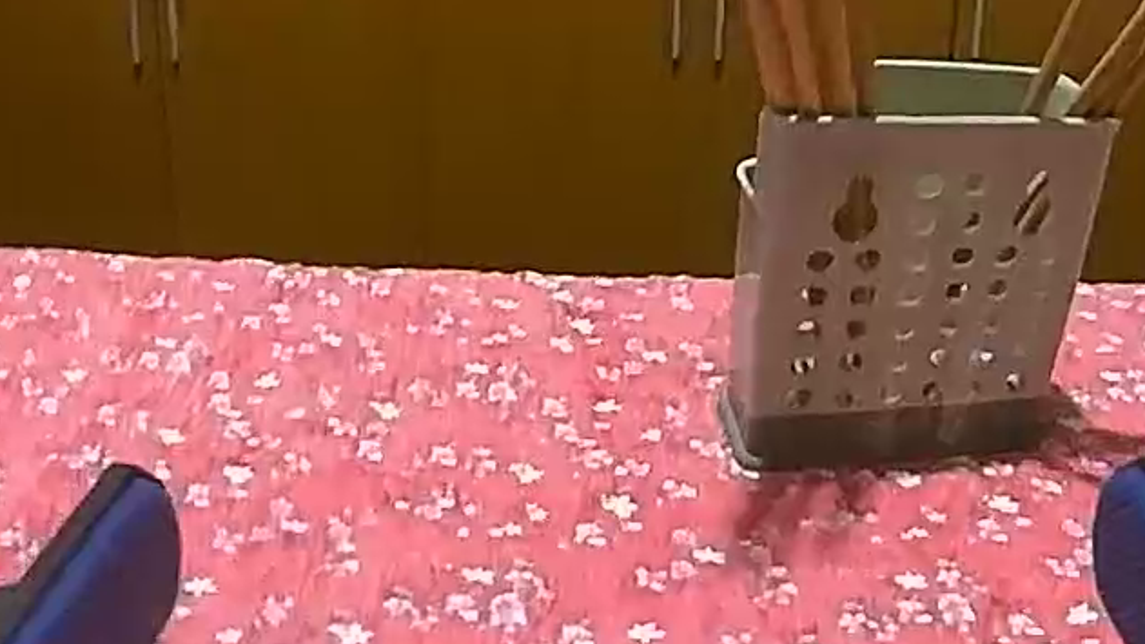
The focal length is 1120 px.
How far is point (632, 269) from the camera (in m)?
1.599
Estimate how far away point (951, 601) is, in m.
0.331
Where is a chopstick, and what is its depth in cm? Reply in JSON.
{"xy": [770, 77], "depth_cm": 34.7}
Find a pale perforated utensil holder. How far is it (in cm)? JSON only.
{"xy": [911, 249], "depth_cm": 37.6}
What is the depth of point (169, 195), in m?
1.497
